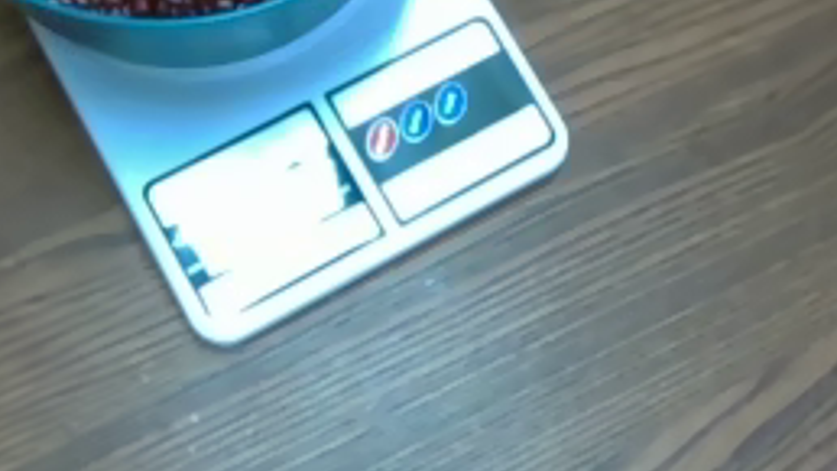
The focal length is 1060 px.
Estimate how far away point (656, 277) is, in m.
0.387
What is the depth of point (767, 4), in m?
0.424
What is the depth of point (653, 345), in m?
0.379
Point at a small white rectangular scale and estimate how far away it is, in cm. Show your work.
Pixel: (300, 157)
Endpoints: (123, 194), (487, 1)
Apparent size = √((487 − 123)² + (194 − 1)²) = 412 px
True size ≈ 15.0 cm
Distance = focal length × true size / apparent size = 1060 × 15.0 / 412 = 38.6 cm
